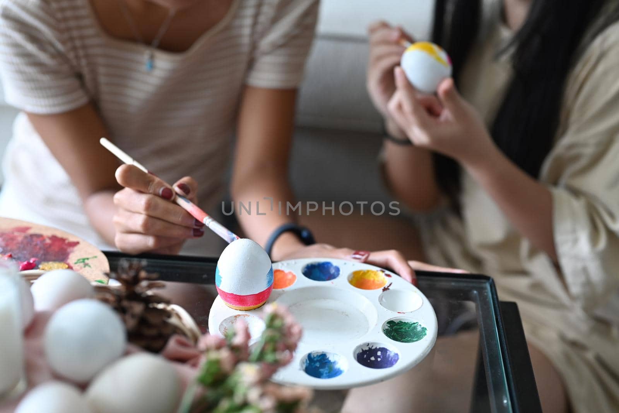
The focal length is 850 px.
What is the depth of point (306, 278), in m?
0.69
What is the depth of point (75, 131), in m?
0.88
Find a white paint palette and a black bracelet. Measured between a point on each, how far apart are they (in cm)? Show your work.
White paint palette: at (342, 323), depth ≈ 66.0 cm
Black bracelet: at (292, 229), depth ≈ 83.9 cm
Difference across the image ≈ 8.1 cm
Depth difference = 83.9 - 66.0 = 17.9 cm
Straight-line distance = sqrt(difference across the image^2 + depth difference^2) = sqrt(8.1^2 + 17.9^2) = 19.6 cm
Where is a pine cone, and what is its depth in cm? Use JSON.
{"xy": [139, 305], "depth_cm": 53.5}
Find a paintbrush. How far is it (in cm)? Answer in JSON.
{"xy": [177, 198], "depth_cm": 71.9}
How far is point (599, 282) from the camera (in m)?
0.89
